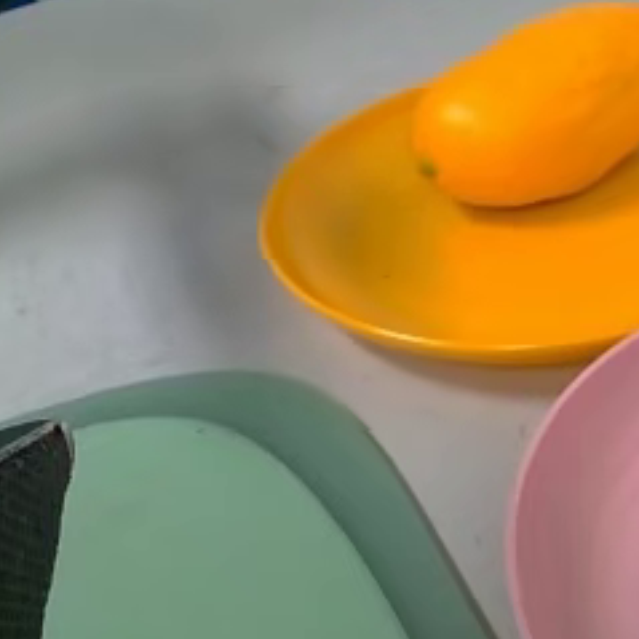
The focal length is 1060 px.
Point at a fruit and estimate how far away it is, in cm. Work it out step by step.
Pixel: (546, 108)
Edges: (519, 30), (603, 173)
Span in the image = √((603 - 519)² + (173 - 30)²) = 166 px
Actual span ≈ 5.9 cm
Distance = focal length · actual span / span in the image = 1060 · 5.9 / 166 = 37.7 cm
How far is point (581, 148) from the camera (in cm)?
35.2
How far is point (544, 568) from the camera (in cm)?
23.0
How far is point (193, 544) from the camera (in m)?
0.273
